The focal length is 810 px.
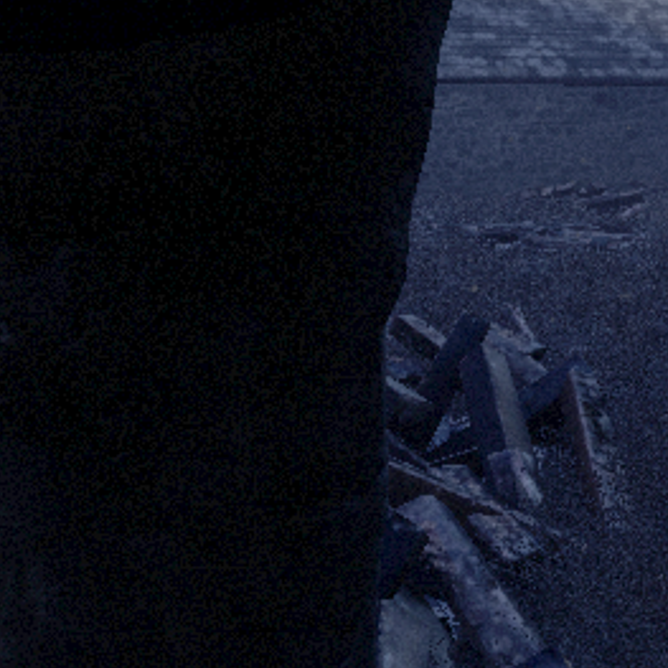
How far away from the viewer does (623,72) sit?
685 inches

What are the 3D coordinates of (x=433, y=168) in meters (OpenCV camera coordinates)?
(2.13, -3.58, 16.93)

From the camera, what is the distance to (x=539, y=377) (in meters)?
5.56

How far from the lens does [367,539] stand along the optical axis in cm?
162

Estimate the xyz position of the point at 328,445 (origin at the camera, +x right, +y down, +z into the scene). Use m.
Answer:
(-0.01, 0.20, 1.54)

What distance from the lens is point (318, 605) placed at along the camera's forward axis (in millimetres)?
1611

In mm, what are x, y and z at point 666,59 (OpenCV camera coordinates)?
(7706, -6391, 17995)

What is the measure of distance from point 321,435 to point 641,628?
1.98 metres

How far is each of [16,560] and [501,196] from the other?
15349 millimetres

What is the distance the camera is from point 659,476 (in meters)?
4.25

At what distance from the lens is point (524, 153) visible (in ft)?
57.0

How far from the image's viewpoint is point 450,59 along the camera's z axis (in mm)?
16566

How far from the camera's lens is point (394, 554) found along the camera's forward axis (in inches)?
118

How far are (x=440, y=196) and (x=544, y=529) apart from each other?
13.8 m

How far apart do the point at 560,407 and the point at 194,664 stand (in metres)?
3.74

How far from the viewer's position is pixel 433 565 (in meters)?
3.30

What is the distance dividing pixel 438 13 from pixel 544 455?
405 centimetres
